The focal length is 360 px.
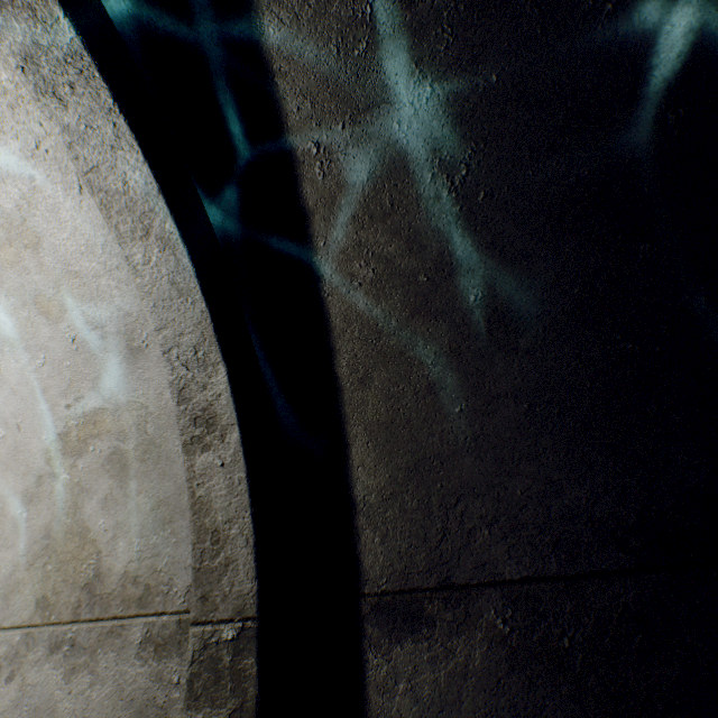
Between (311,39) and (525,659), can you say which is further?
(311,39)

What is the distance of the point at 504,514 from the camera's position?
119 cm

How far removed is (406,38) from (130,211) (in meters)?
1.09

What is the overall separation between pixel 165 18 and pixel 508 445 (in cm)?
183

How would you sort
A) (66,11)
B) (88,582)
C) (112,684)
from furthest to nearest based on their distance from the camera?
(88,582) > (112,684) > (66,11)

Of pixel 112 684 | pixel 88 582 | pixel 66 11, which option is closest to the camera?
pixel 66 11

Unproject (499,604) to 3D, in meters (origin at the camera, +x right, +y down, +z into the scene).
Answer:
(0.44, 0.76, 1.12)

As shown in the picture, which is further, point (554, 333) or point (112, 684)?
point (112, 684)

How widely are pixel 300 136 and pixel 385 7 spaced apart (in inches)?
17.7

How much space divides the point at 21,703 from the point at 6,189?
2185 mm

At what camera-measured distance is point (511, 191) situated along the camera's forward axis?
1220 millimetres

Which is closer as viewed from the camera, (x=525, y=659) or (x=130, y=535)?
(x=525, y=659)

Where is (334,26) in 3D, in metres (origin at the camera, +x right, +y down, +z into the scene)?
(-0.08, -1.07, 1.15)

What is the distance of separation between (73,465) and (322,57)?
2.09 meters

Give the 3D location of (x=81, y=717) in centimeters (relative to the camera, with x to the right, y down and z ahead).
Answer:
(-109, 141, 141)

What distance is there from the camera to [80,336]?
1712mm

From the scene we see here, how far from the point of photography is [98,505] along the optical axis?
5.65 feet

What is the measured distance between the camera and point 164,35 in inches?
47.5

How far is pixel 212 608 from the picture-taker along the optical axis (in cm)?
119

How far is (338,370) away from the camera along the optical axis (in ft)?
4.68

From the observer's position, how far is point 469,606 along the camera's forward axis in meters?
1.14

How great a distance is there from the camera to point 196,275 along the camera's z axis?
128 cm

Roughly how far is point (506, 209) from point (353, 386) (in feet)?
2.74
